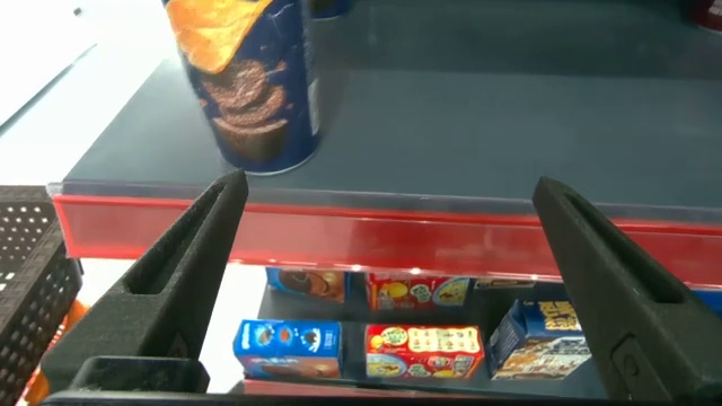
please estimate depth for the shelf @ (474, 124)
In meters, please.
0.244 meters, roughly.

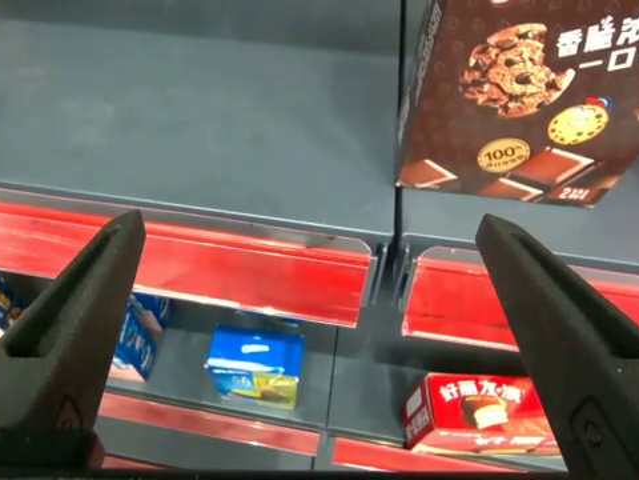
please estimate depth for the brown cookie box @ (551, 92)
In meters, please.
0.165 meters, roughly.

